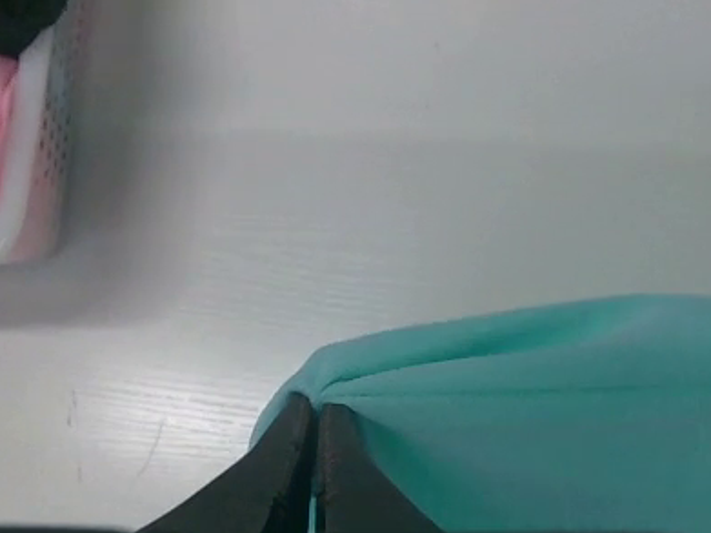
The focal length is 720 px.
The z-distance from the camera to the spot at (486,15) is 42.4 centimeters.
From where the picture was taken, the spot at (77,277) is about 41.0 centimeters away.
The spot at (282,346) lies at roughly 38.7 centimeters from the camera.
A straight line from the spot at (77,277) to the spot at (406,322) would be 19.1 centimeters long.
